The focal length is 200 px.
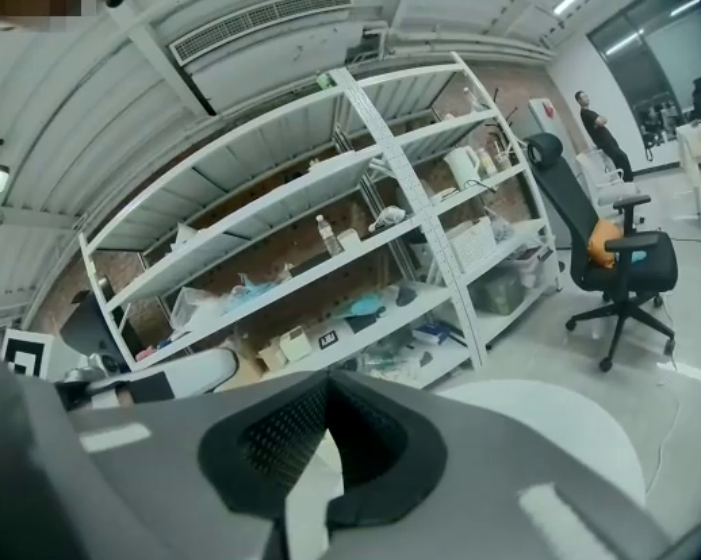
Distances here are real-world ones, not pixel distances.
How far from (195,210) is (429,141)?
1.777 meters

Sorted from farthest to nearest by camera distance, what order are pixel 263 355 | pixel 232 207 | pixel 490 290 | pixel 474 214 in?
1. pixel 474 214
2. pixel 232 207
3. pixel 490 290
4. pixel 263 355

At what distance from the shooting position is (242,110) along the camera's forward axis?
1219 mm

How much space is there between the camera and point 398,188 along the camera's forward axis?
1.478 m

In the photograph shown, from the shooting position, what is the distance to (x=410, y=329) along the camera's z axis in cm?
148.6

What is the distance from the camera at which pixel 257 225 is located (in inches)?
45.10

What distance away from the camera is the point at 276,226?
1.400 metres

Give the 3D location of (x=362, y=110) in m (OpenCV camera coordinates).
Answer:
(0.078, -0.874, 0.873)

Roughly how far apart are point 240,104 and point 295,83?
0.484 meters

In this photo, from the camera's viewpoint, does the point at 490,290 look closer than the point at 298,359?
No

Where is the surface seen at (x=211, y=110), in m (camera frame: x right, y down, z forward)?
(-1.115, -1.408, 1.153)

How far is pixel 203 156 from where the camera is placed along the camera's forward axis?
30.53 inches

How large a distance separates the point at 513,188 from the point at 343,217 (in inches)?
73.20

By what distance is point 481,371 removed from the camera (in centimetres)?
109.1

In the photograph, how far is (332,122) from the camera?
1156 mm

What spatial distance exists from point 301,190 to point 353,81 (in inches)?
27.61

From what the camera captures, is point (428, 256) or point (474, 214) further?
point (474, 214)

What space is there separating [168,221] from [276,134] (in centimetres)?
102.1

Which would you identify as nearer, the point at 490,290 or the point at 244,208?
the point at 244,208

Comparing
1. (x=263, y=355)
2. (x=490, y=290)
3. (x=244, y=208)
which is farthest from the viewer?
(x=490, y=290)

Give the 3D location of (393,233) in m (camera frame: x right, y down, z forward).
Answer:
(0.204, -0.220, 0.955)

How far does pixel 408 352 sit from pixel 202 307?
1.314m

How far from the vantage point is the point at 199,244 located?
81.3cm
